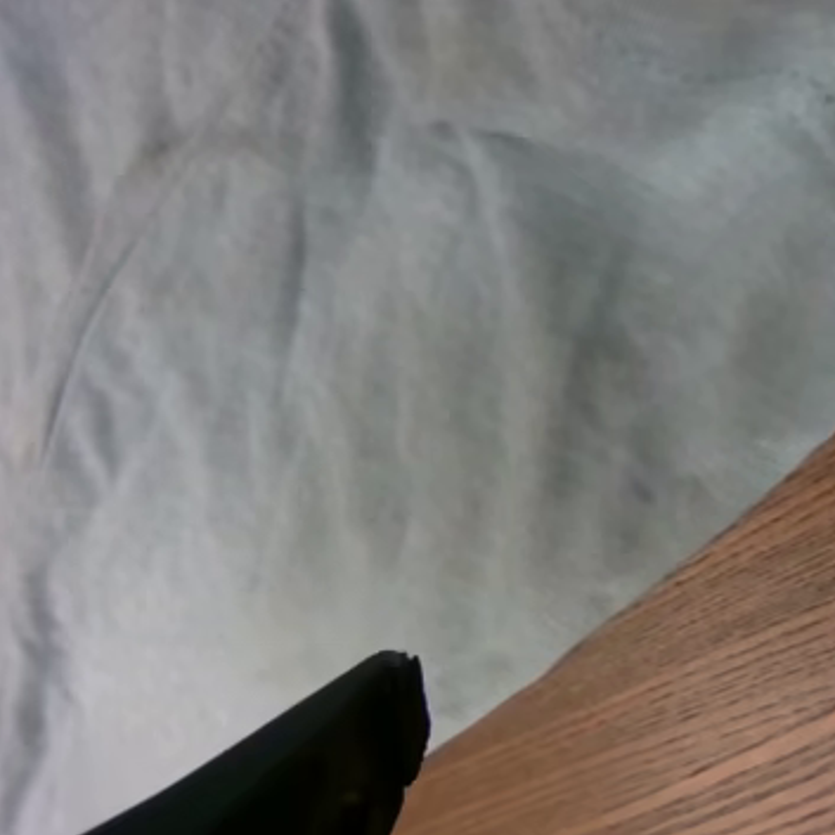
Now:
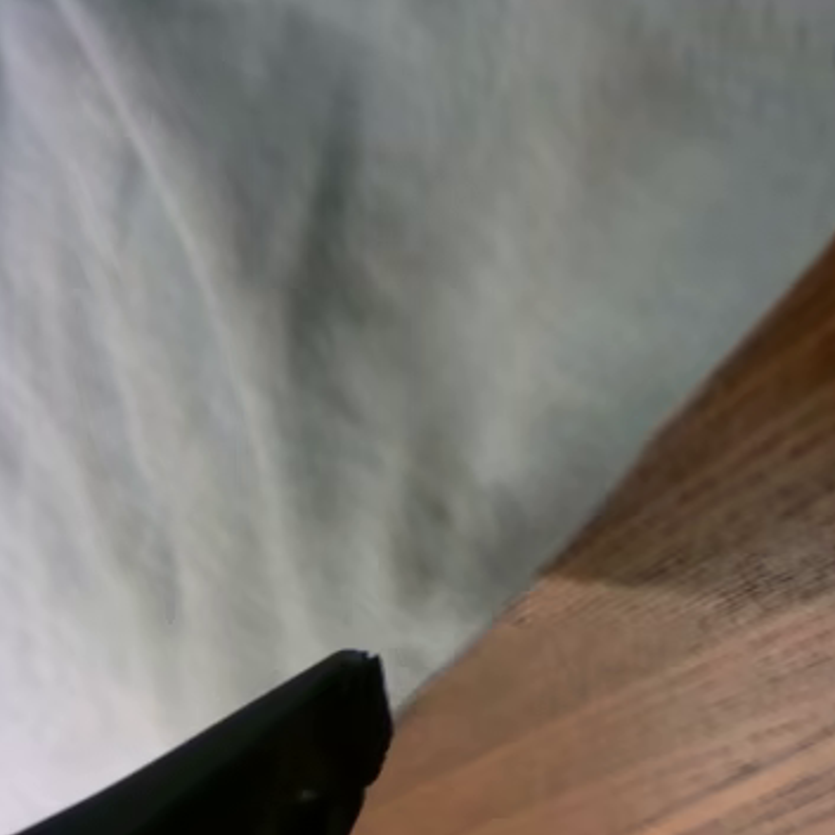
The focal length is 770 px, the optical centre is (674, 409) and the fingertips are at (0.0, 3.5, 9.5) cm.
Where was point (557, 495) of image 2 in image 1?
[739, 486]
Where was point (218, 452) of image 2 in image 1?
[475, 443]
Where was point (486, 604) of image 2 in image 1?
[667, 565]
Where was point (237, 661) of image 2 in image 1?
[443, 601]
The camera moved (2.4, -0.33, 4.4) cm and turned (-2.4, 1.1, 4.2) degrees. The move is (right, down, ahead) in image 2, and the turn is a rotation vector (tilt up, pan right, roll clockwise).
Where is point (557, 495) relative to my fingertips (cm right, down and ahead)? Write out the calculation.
In image 1: (739, 486)
Lens distortion: small
With the camera's turn undone = (739, 486) rotated by (2.4, -1.1, -4.2) degrees = (728, 449)
Shift in x = 728 − 557 = 171 px
Pixels from centre = 728 − 674 = 54 px
Depth = (focal length × move right − pixels from centre × move ahead) / shift = (770 × 2.4 − 54 × 4.4) / 171 = (1848 − 237.6) / 171 = 1610.4 / 171 = 9.4 cm
Right of the camera = (x − centre x) × depth / focal length = (557 − 674) × 9.4 / 770 = -1.4 cm
Down from the camera = (y − centre y) × depth / focal length = (495 − 409) × 9.4 / 770 = 1.0 cm
From the fingertips = (right, down, depth) − fingertips = (-1.4, 1.0, 9.4) − (0.0, 3.5, 9.5) = (-1.4, -2.5, -0.1) cm
Between the fingers? no
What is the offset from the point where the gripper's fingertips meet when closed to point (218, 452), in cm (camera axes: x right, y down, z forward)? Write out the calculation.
In image 1: (475, 443)
Lens distortion: small
With the camera's turn undone = (475, 443) rotated by (2.4, -1.1, -4.2) degrees = (461, 426)
Shift in x = 461 − 218 = 243 px
Pixels from centre = 461 − 674 = -213 px
Depth = (focal length × move right − pixels from centre × move ahead) / shift = (770 × 2.4 − (-213) × 4.4) / 243 = (1848 − (-937.2)) / 243 = 2785.2 / 243 = 11.5 cm
Right of the camera = (x − centre x) × depth / focal length = (218 − 674) × 11.5 / 770 = -6.8 cm
Down from the camera = (y − centre y) × depth / focal length = (452 − 409) × 11.5 / 770 = 0.6 cm
From the fingertips = (right, down, depth) − fingertips = (-6.8, 0.6, 11.5) − (0.0, 3.5, 9.5) = (-6.8, -2.9, 2.0) cm
Between the fingers? no
